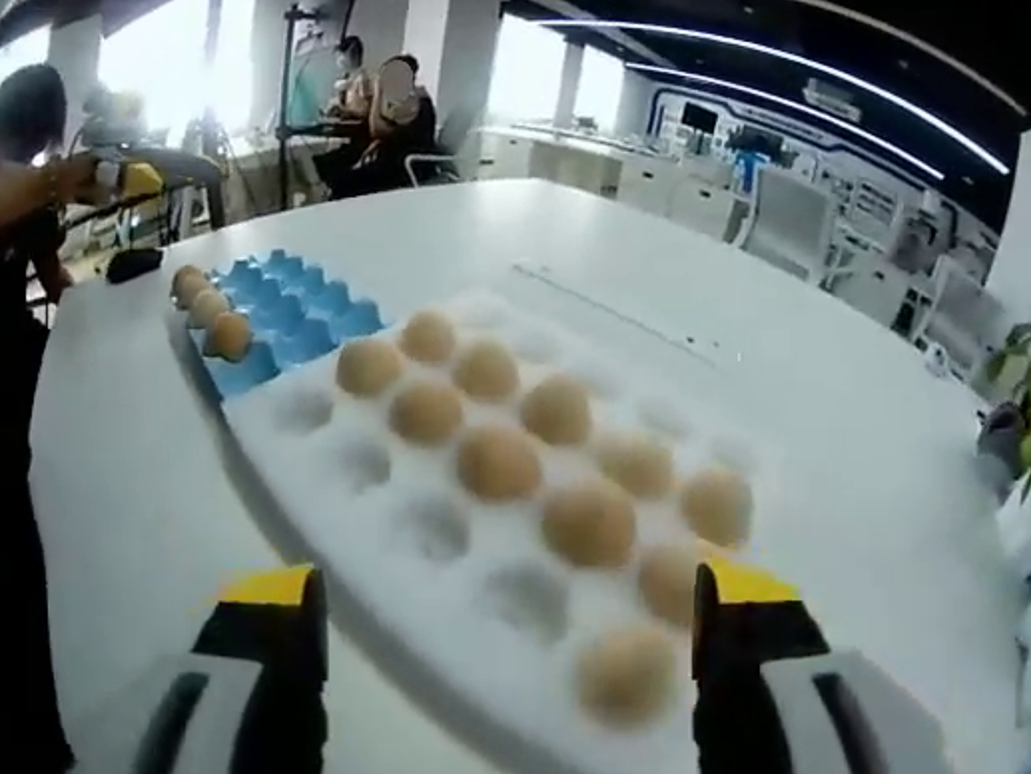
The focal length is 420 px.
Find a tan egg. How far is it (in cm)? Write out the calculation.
Position in the image: (497, 465)
Edges: (457, 463), (539, 463)
Span in the image = 539 − 457 = 82 px
True span ≈ 3.9 cm
Distance from the camera = focal length × true span / span in the image = 420 × 3.9 / 82 = 20.0 cm
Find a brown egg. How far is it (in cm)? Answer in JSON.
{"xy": [591, 521], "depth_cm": 16.9}
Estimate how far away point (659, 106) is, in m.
5.778
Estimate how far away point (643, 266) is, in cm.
58.9
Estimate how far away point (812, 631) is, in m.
0.061
